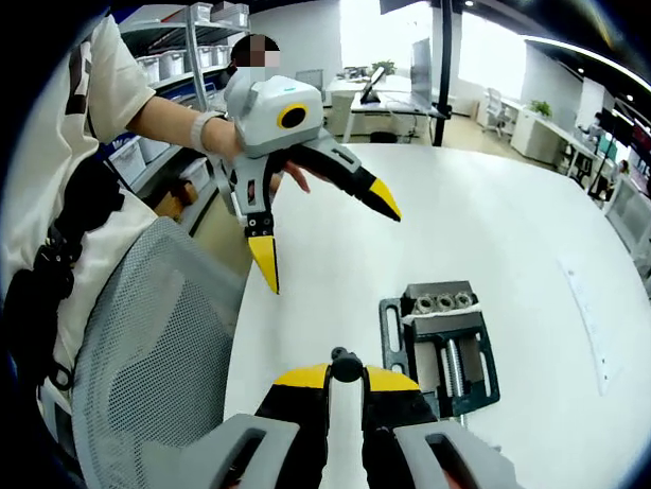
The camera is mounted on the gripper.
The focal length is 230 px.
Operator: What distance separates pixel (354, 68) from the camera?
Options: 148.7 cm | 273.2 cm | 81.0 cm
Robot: 273.2 cm
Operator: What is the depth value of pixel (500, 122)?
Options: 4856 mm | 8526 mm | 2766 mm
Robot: 2766 mm
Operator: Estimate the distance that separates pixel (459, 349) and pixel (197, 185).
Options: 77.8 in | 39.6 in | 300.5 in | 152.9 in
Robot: 77.8 in
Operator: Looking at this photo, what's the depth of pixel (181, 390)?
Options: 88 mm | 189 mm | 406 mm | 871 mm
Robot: 189 mm
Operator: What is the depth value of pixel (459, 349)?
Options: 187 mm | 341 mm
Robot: 187 mm
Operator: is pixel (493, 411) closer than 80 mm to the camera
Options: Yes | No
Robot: No
